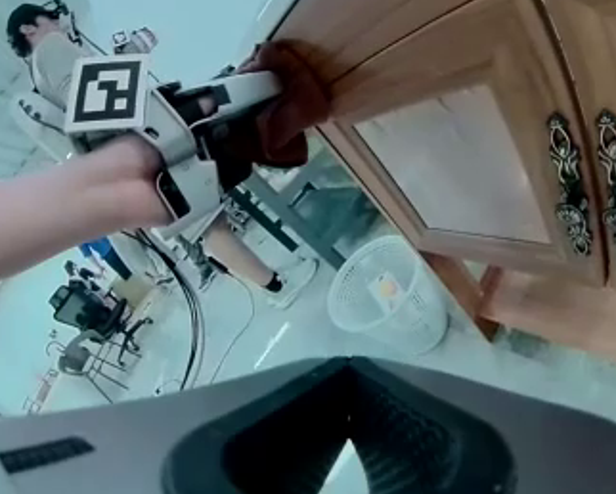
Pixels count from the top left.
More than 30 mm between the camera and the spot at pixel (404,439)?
yes
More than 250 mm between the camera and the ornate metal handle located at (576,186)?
no
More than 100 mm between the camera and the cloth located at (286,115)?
yes
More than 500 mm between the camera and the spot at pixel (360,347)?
yes
